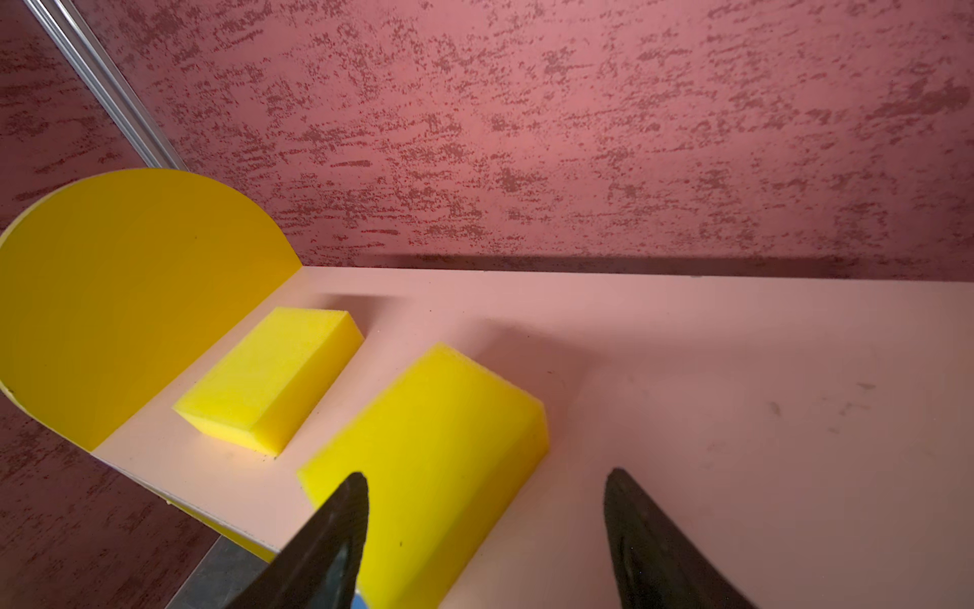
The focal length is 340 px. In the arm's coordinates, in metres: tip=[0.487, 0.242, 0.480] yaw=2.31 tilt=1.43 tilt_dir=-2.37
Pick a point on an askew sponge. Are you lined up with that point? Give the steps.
Askew sponge: at (437, 447)
Going straight down, the gripper lands at: (515, 577)
Error right in the picture: about -0.024 m
Error up in the picture: about 0.035 m
Picture right, in the arm's axes = (cos(yaw), sin(yaw)) = (cos(2.31), sin(2.31)) = (-0.674, 0.739)
Picture up, in the arm's axes = (-sin(yaw), cos(yaw)) = (-0.739, -0.674)
Move = error right * picture right + error up * picture up = -0.024 * (-0.674, 0.739) + 0.035 * (-0.739, -0.674) = (-0.010, -0.041) m
New position = tip + move = (0.487, 0.242) + (-0.010, -0.041) = (0.477, 0.201) m
Distance to move = sqrt((-0.010)^2 + (-0.041)^2) = 0.042 m
Lined up (within 0.02 m)? 0.042 >= 0.02, so no
